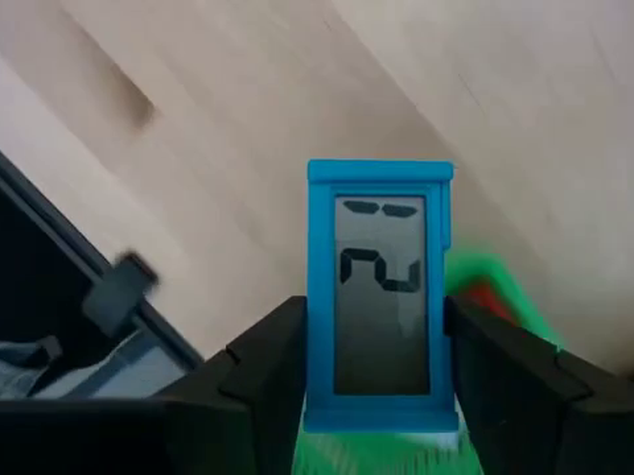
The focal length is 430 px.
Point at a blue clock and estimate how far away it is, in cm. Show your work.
Location: (379, 226)
Edge pixels: (381, 161), (381, 430)
Span in the image = 430 - 161 = 269 px
True span ≈ 6.2 cm
Distance from the camera = focal length × true span / span in the image = 430 × 6.2 / 269 = 9.9 cm
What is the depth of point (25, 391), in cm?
30.9
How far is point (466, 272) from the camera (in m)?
0.205
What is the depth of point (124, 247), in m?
0.246
